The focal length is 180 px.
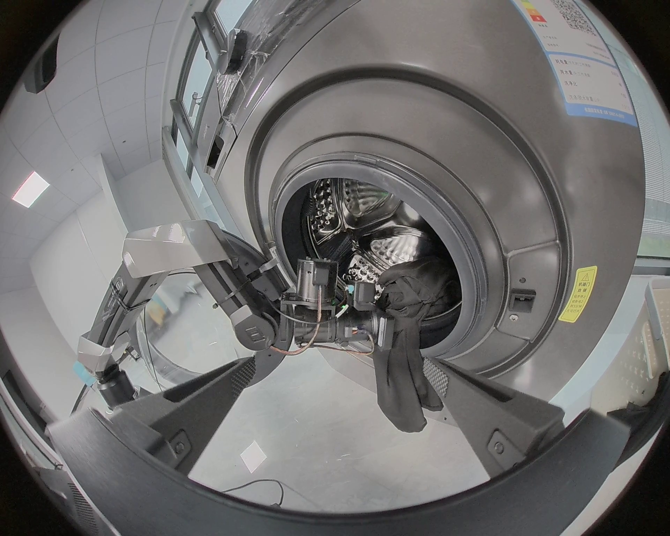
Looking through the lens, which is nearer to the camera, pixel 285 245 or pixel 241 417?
pixel 285 245

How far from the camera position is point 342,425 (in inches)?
17.52

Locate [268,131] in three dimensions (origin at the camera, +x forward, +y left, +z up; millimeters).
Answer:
(174, 78, 159)

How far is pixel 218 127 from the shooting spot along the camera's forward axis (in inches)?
7.86

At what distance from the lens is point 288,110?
5.62 inches

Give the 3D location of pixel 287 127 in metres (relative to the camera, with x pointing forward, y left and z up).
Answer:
(0.160, 0.051, 0.148)

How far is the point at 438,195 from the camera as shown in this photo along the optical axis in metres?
0.117

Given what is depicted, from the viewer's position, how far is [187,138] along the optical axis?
1.757 metres

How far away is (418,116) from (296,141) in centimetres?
12.6

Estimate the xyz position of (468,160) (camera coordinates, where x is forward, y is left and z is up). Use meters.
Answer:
(0.091, -0.087, 0.069)

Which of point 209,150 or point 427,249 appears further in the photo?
point 427,249

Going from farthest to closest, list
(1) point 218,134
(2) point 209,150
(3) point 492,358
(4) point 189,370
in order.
1. (4) point 189,370
2. (2) point 209,150
3. (1) point 218,134
4. (3) point 492,358

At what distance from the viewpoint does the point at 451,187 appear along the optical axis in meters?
0.110

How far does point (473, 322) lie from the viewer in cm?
15.1

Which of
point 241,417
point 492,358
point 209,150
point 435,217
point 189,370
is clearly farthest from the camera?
point 241,417

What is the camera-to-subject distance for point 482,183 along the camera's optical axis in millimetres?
93

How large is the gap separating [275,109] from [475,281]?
252 millimetres

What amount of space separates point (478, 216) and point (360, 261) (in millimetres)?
484

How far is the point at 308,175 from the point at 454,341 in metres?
0.252

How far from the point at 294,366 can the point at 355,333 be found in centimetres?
63.4

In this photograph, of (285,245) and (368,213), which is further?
(368,213)

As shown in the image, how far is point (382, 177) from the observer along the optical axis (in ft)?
0.439

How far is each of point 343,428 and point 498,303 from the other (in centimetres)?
56.4
